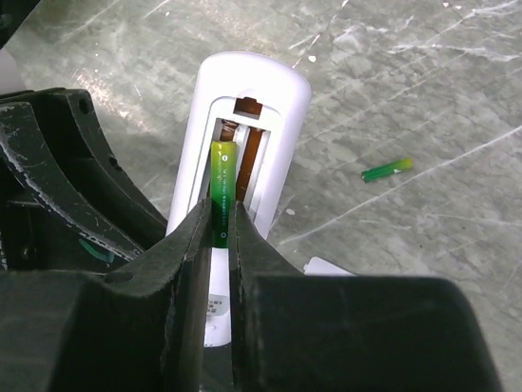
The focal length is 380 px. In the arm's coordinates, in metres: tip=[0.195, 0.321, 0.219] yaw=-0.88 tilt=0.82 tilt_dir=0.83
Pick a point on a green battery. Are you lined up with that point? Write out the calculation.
Green battery: at (223, 151)
Where the gripper would land if lowered vertically: (221, 207)
Offset right in the picture ≈ 0.001 m
Offset up in the picture ≈ 0.022 m
Picture right, in the arm's axes = (cos(yaw), sin(yaw)) = (cos(-0.88), sin(-0.88)) = (0.637, -0.771)
Picture up, in the arm's axes = (-sin(yaw), cos(yaw)) = (0.771, 0.637)
Move = offset right × picture right + offset up × picture up = 0.001 × (0.637, -0.771) + 0.022 × (0.771, 0.637) = (0.018, 0.013) m
New position = tip + move = (0.195, 0.321) + (0.018, 0.013) = (0.213, 0.334) m
Distance to move = √(0.018² + 0.013²) = 0.022 m
Lined up (within 0.02 m)? 0.022 ≥ 0.02, so no
